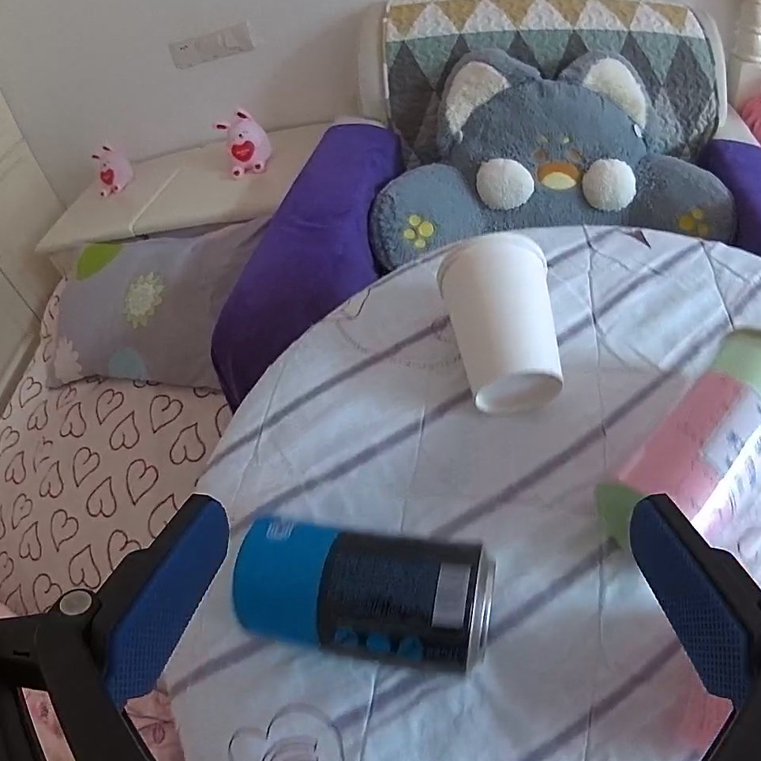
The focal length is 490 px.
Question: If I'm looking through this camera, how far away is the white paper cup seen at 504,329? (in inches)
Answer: 10.4 in

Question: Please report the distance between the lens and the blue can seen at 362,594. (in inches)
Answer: 7.0 in

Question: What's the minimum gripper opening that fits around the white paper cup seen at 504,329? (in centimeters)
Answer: 5.9 cm

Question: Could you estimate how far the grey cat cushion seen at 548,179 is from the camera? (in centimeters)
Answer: 75.1 cm

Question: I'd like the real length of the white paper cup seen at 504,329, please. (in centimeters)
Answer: 10.8 cm

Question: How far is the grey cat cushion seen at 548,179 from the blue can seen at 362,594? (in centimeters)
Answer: 73.1 cm

